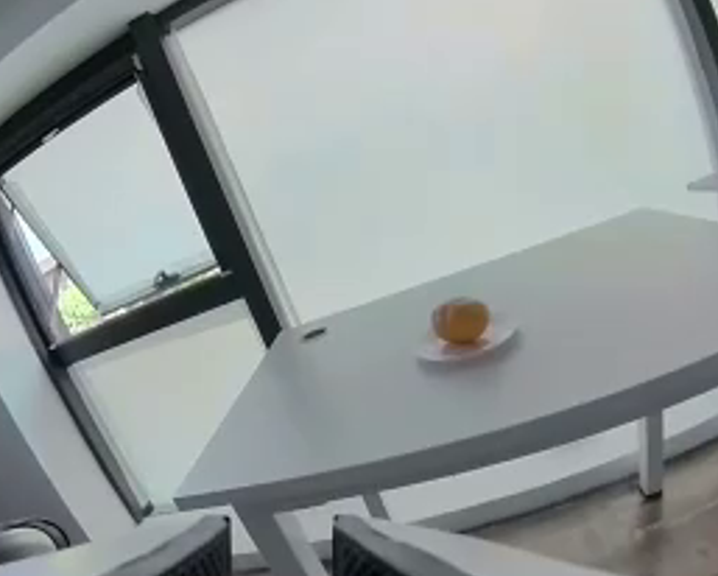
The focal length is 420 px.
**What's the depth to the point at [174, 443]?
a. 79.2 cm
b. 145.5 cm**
b.

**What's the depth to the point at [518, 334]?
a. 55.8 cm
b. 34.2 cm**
a.

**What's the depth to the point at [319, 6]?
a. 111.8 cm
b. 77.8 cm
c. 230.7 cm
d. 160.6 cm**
a.

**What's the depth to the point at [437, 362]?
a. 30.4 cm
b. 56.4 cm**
b.

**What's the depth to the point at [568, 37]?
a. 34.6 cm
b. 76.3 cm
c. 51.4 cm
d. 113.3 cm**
d.

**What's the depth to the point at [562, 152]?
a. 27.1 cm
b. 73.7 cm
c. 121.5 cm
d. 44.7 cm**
c.

